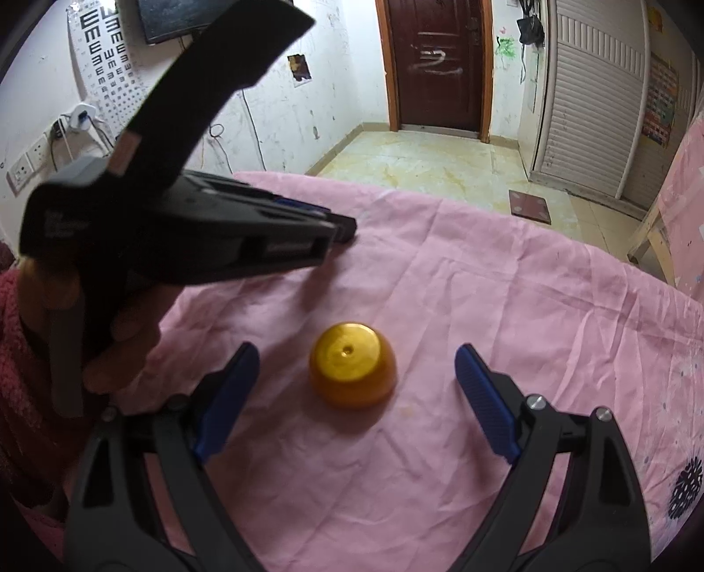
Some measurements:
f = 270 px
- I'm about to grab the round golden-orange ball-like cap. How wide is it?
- Width-wise, the round golden-orange ball-like cap comes in at 1.5 in.
